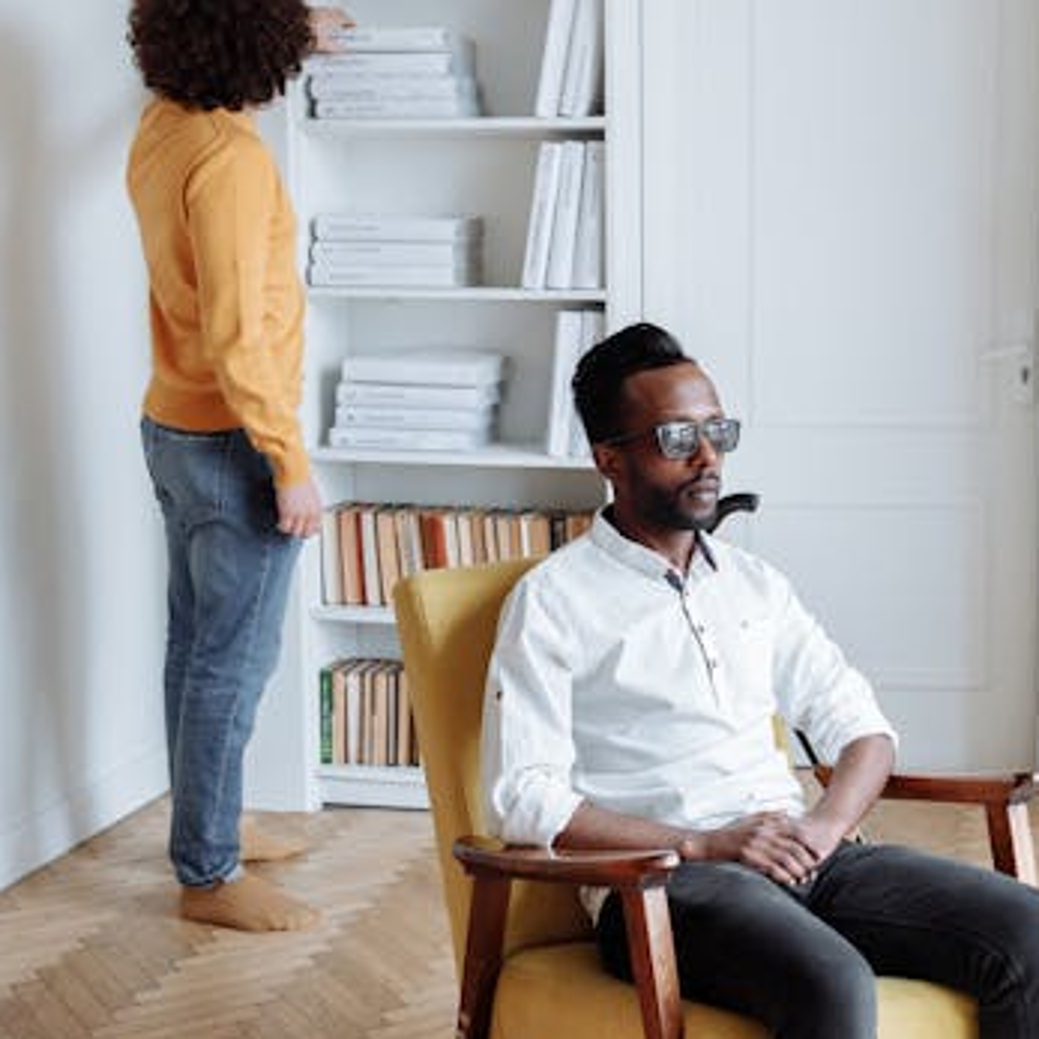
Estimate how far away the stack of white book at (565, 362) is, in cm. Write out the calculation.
Opposite edges: (581, 308), (565, 459)
Real size ~ 34.7 cm
Size in pixels = sqrt((581 - 565)**2 + (459 - 308)**2) = 152 px
Focal length ~ 2050 px
Depth = focal length * real size / size in pixels = 2050 * 34.7 / 152 = 468.0 cm
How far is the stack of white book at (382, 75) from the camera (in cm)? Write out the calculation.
Opposite edges: (304, 80), (477, 79)
Real size ~ 39.1 cm
Size in pixels = sqrt((477 - 304)**2 + (80 - 79)**2) = 173 px
Depth = focal length * real size / size in pixels = 2050 * 39.1 / 173 = 463.3 cm
